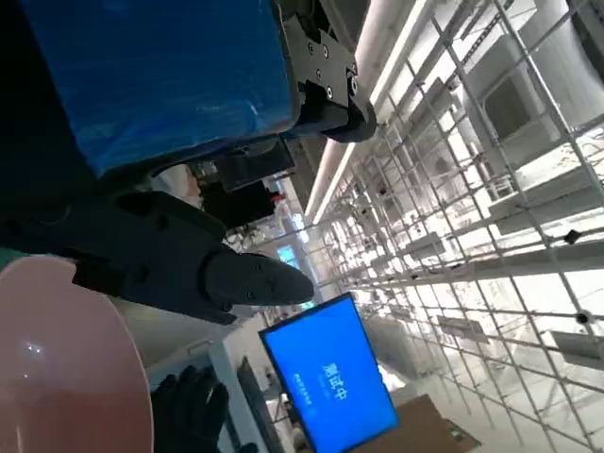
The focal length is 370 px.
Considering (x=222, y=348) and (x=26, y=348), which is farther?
(x=222, y=348)

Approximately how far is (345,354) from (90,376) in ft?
3.353

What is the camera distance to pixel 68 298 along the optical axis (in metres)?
0.331

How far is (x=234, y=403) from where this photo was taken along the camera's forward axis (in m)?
1.060

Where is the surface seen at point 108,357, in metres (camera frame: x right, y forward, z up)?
(-0.188, 0.358, -0.125)

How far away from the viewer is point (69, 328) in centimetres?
34.4

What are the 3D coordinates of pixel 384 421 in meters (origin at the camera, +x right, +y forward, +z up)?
(0.296, 1.295, -0.678)

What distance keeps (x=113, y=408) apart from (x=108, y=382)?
24 millimetres

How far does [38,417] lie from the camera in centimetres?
32.6

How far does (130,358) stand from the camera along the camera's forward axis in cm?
36.1

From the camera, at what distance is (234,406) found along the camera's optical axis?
3.474 ft

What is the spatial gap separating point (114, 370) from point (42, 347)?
0.217 ft

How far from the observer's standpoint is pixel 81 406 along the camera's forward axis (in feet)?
1.139

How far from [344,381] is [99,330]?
3.467 ft

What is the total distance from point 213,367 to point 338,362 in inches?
16.76

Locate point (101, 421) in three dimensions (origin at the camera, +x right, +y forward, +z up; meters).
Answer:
(-0.187, 0.344, -0.181)

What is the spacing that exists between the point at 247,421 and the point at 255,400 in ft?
0.377

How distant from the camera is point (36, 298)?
310mm

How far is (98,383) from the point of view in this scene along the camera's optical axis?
356 millimetres

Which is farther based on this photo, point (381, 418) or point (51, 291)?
point (381, 418)
